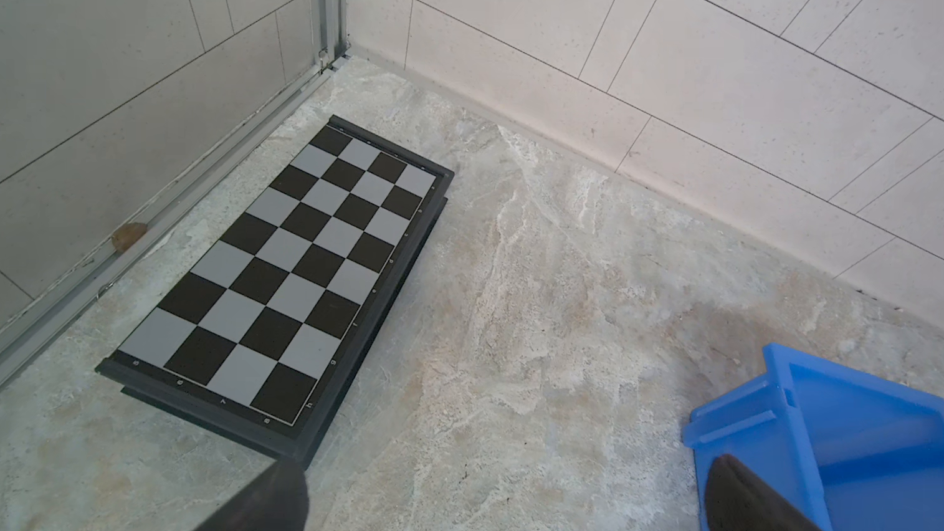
left or right from the jaws to the chessboard at <289, 280> - left
TCP advance needed to reach the chessboard at <289, 280> - 7 inches
